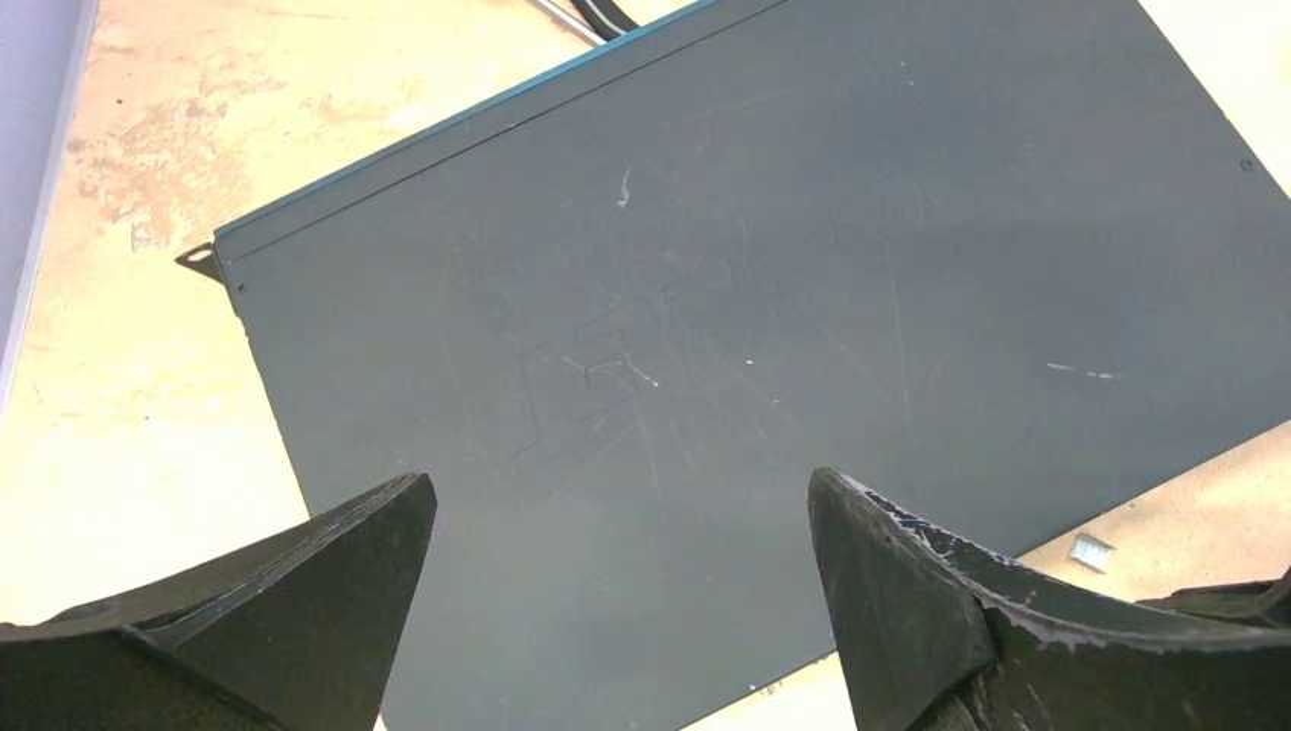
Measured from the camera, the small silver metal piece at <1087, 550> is 0.297 metres away.
